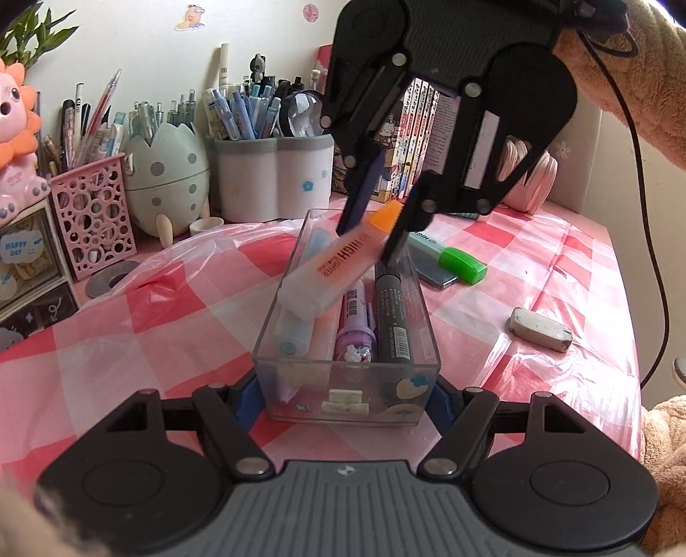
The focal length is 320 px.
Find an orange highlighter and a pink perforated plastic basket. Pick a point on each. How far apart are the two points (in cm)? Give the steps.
Orange highlighter: pixel (334, 274), depth ≈ 15.7 cm
Pink perforated plastic basket: pixel (92, 214), depth ≈ 20.6 cm
Offset in the image plane ≈ 22.4 cm
Depth offset = 20.6 − 15.7 = 4.9 cm
Straight-line distance = √(offset in the image plane² + depth offset²) = √(22.4² + 4.9²) = 22.9 cm
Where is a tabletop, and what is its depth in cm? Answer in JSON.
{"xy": [170, 333], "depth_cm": 17.8}
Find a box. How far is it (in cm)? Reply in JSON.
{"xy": [343, 342], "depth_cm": 14.8}
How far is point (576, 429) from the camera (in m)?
0.07
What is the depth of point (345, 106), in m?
0.15
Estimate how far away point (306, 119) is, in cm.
29.7
